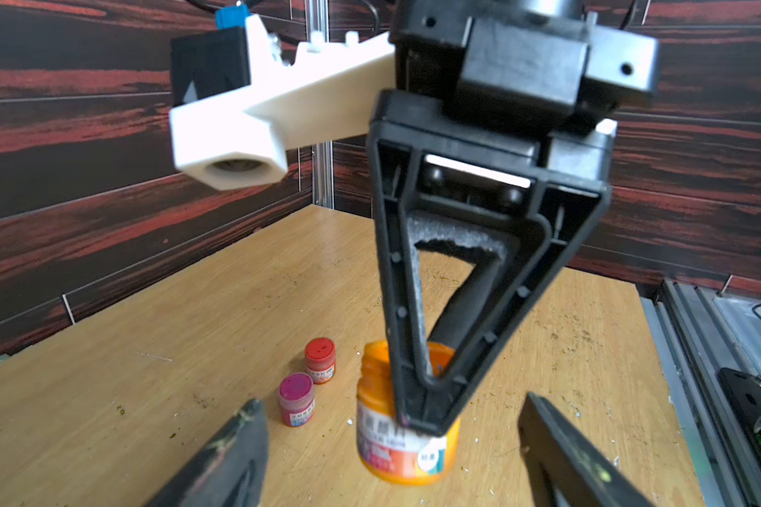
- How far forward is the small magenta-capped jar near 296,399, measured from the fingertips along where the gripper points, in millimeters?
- 143 millimeters
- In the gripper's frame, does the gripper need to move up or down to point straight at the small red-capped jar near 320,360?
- down
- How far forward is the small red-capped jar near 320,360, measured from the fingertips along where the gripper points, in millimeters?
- 190 millimeters
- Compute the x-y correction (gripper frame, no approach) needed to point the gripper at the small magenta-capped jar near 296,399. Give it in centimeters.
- left: 8.6 centimeters, then down: 18.5 centimeters
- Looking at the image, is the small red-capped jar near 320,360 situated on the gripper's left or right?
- left
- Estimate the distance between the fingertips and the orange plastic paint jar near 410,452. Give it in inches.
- 0.5 inches
